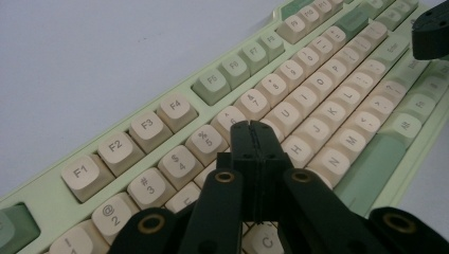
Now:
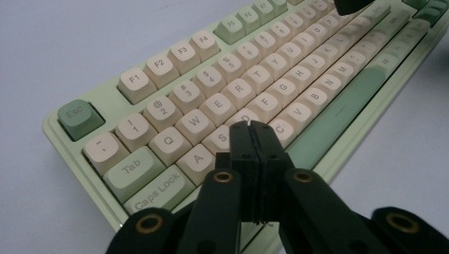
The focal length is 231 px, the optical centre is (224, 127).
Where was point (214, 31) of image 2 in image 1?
[192, 86]
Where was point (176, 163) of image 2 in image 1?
out of view
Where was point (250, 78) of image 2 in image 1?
hidden
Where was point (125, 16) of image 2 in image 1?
[95, 52]
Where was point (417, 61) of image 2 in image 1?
[443, 120]
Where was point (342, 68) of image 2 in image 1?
[350, 138]
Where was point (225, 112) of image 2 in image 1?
hidden
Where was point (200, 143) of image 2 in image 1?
out of view
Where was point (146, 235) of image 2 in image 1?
on the gripper
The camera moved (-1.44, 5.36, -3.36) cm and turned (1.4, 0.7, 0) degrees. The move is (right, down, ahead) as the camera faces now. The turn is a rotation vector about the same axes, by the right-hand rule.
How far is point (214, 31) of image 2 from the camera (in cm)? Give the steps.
In image 1: (192, 86)
Lens distortion: small
With the camera's turn undone = (192, 86) rotated by (-1.4, -0.7, 0) degrees = (189, 92)
Shift in y = 92 - 31 = 61 px
Pixels from centre = 92 - 127 = -35 px
Depth = (focal length × move down - pixels from centre × move ahead) / shift = (231 × 5.36 - (-35) × (-3.36)) / 61 = (1238.16 - 117.6) / 61 = 1120.56 / 61 = 18.4 cm
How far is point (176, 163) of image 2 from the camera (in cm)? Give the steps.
In image 1: out of view, so can't triangulate
Estimated depth ≈ 12.7 cm
